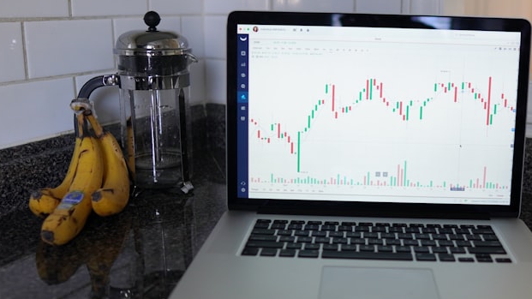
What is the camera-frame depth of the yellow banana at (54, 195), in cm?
79.8
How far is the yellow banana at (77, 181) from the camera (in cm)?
76.1
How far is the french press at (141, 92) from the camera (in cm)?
94.2
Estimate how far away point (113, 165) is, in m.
0.847
